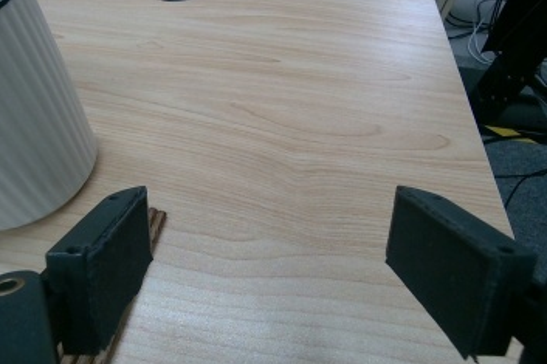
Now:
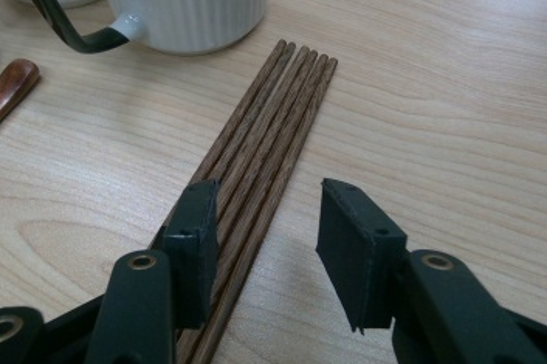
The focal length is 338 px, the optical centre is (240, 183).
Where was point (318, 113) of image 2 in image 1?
[144, 277]
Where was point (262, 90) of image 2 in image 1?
hidden
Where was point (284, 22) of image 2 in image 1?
[118, 172]
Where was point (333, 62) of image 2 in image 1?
[161, 215]
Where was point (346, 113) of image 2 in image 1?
[173, 272]
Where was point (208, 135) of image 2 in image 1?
hidden
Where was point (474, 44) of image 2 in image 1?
[301, 168]
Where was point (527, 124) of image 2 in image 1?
[350, 250]
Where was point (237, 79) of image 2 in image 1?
hidden
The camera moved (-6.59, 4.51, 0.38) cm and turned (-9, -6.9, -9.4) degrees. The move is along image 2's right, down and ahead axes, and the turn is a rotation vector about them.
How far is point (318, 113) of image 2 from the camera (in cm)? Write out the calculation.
Same point in image 1: (144, 277)
Lens distortion: small
Without the rotation = (144, 277) rotated by (9, 6.9, 9.4) degrees = (180, 208)
Parallax in x = 180 - 318 = -138 px
Pixels from centre = 180 - 240 = -60 px
Depth = (focal length × move right - pixels from centre × move ahead) / parallax = (338 × (-6.59) - (-60) × 0.38) / (-138) = (-2227.42 - (-22.8)) / (-138) = -2204.62 / (-138) = 16.0 cm
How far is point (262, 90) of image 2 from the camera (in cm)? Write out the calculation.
Same point in image 1: hidden, so can't triangulate
Depth by eye ≈ 16.1 cm
